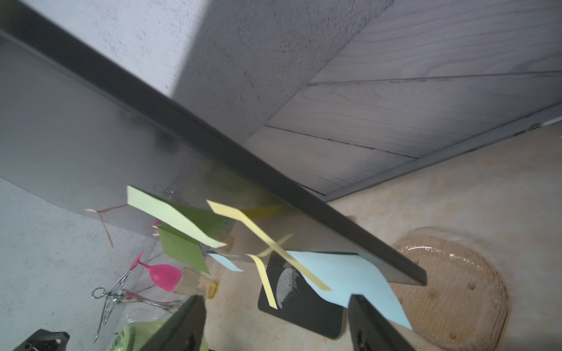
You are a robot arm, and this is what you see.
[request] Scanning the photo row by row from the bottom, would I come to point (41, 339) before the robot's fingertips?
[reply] Yep.
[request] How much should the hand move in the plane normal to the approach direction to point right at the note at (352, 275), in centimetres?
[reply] 4.5 centimeters right and 2.6 centimeters down.
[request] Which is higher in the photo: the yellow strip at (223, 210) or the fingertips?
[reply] The yellow strip at (223, 210).
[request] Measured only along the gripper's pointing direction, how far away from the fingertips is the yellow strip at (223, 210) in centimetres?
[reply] Around 2.8 centimeters.
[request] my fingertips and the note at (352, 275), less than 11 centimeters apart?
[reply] Yep.
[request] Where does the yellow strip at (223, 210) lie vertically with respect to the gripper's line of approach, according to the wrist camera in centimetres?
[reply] 2.7 centimeters up.
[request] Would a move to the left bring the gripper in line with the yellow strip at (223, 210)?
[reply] Yep.
